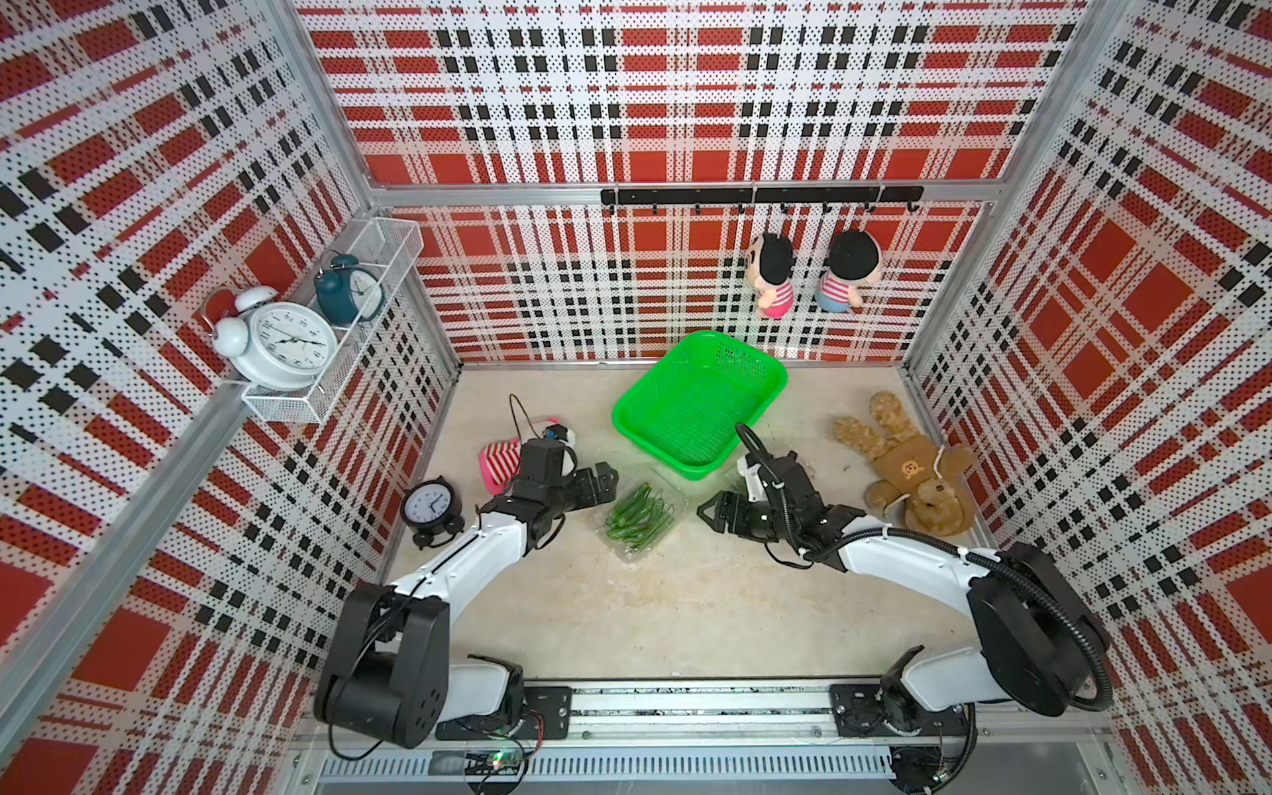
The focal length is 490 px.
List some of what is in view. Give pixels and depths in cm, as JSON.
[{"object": "small black alarm clock", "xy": [431, 510], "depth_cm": 95.4}, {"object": "small circuit board with wires", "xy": [487, 761], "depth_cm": 71.0}, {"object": "white twin-bell alarm clock", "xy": [271, 345], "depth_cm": 62.3}, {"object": "hanging doll blue pants", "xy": [854, 257], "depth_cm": 93.8}, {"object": "brown teddy bear plush", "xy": [931, 481], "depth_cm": 89.9}, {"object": "green plastic basket", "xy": [693, 410], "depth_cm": 113.9}]
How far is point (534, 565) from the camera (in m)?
0.905
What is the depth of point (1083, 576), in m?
0.781
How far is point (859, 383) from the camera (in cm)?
122.1
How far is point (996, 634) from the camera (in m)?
0.444
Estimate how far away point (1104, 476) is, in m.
0.740
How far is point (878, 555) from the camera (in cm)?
57.0
